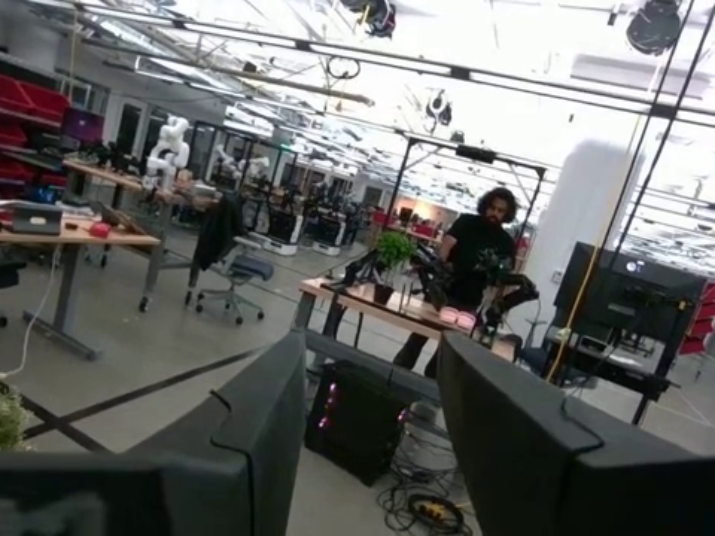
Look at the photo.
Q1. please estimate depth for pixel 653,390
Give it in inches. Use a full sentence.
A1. Looking through the camera, pixel 653,390 is about 94.6 inches away.

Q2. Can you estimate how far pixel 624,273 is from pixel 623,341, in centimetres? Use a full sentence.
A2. The distance separating pixel 623,341 and pixel 624,273 is roughly 35.3 centimetres.

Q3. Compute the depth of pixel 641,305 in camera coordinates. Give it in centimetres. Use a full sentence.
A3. Pixel 641,305 has a depth from the camera of 254.2 centimetres.

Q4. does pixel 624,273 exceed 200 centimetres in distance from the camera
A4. Yes

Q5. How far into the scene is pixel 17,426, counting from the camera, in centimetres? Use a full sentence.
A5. Measured from the camera, pixel 17,426 is 57.1 centimetres away.

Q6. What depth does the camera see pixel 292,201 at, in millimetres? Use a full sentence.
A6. Pixel 292,201 lies at roughly 5536 millimetres from the camera.

